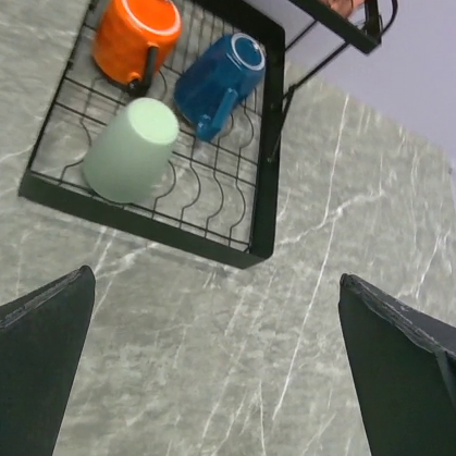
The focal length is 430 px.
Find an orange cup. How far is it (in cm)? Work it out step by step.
Position in the image: (140, 25)
Edge pixels: (102, 15), (167, 55)
Apparent span = sqrt((167 - 102)^2 + (55 - 15)^2) = 76 px
True span ≈ 8.2 cm
Depth = focal length * true span / apparent span = 430 * 8.2 / 76 = 46.4 cm
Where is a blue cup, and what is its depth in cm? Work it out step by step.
Position in the image: (228, 72)
Edge pixels: (187, 119), (253, 39)
Apparent span = sqrt((253 - 187)^2 + (119 - 39)^2) = 104 px
True span ≈ 12.7 cm
Depth = focal length * true span / apparent span = 430 * 12.7 / 104 = 52.5 cm
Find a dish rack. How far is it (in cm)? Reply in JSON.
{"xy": [210, 208], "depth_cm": 56.9}
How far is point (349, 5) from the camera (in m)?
0.437
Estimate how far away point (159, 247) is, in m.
0.514
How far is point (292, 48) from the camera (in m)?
0.748
